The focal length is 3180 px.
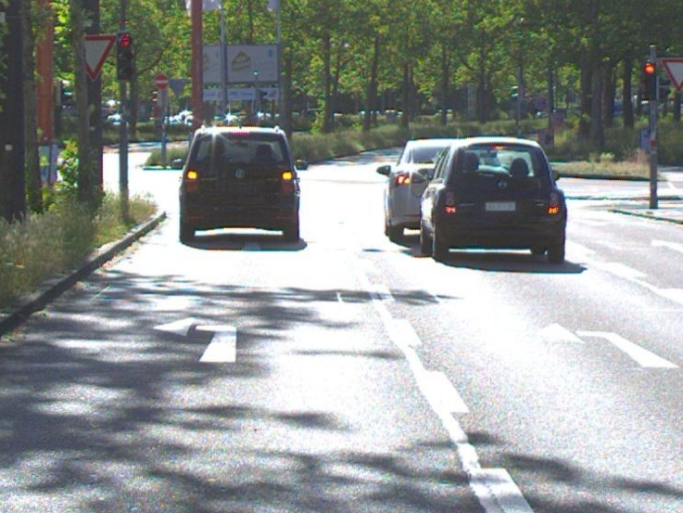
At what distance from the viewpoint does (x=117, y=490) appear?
13.7m

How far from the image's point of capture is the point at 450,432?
1670 cm

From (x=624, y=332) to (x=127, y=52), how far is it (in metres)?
27.1

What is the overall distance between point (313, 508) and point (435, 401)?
5.50 m

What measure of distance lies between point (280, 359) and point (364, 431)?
17.1ft

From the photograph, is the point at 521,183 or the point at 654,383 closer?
the point at 654,383

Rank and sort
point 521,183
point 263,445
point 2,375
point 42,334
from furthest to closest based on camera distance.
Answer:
point 521,183, point 42,334, point 2,375, point 263,445

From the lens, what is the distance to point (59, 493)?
13665mm

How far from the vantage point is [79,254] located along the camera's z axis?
30475mm

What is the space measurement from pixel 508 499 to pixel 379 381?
5.96 m

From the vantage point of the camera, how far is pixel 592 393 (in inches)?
756

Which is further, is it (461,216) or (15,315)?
(461,216)

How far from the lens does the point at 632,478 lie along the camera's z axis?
14.6 meters

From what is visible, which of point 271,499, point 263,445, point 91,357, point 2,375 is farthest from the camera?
point 91,357

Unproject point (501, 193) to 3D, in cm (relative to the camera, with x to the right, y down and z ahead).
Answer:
(197, -76, 3887)

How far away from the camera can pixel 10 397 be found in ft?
59.8

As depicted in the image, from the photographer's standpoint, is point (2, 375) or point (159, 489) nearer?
point (159, 489)

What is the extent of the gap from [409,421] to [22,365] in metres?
4.10

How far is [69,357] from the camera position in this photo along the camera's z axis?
2149 cm

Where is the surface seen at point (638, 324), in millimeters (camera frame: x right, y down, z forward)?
(2446, 555, 26108)

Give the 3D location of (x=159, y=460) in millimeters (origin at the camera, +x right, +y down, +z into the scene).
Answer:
(-850, 952, 14919)

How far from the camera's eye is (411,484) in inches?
565

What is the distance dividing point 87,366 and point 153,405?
2.69m
